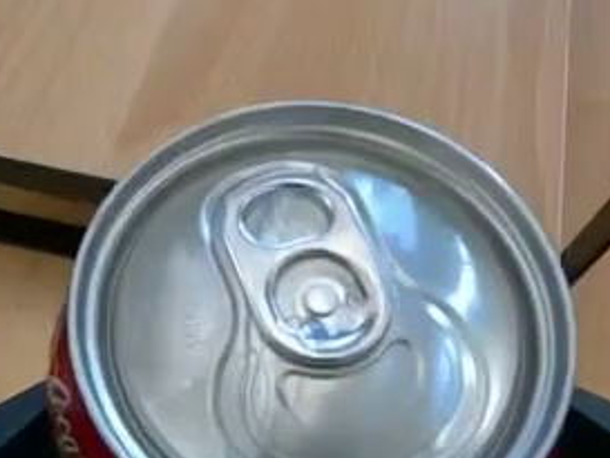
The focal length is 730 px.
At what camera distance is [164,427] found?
7.3 centimetres

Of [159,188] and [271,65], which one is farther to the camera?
[271,65]

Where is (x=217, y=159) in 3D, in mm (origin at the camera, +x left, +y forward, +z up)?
(11, 87, 8)

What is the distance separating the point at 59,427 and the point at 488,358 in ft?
0.16

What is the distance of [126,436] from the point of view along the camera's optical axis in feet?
0.24

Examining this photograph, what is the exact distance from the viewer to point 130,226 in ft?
0.27

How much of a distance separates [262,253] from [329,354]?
14 mm

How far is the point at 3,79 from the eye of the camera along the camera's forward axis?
188 millimetres

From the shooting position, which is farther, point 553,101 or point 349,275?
point 553,101

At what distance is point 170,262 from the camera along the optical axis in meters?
0.08

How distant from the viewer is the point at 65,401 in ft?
0.25

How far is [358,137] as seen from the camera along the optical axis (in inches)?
3.57

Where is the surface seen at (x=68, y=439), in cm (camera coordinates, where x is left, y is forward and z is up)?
(2.7, 7.8, -2.4)

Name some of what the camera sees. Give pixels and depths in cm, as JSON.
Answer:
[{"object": "red can", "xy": [316, 371], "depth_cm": 7.6}]

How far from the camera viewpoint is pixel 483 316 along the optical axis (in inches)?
3.27

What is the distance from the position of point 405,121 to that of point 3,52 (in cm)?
14.3

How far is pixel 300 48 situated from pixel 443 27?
0.137 feet
